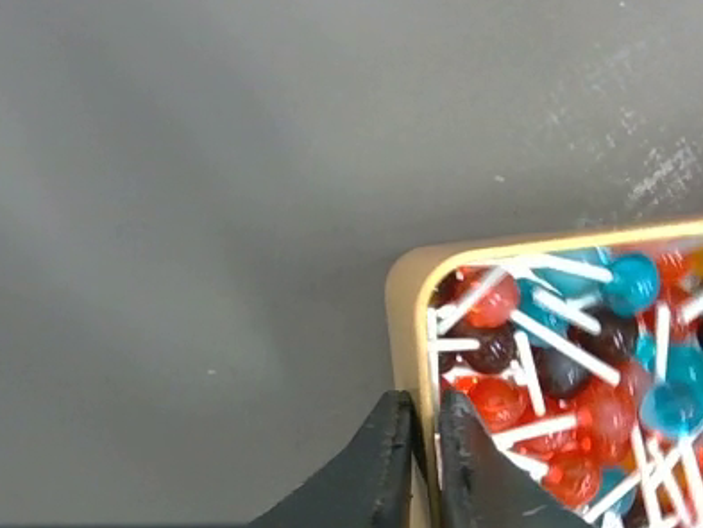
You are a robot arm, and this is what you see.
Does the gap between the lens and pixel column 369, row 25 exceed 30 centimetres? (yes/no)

No.

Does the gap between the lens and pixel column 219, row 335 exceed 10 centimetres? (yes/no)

Yes.

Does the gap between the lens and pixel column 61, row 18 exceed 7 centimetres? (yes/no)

Yes.

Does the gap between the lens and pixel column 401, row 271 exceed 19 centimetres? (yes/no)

No.

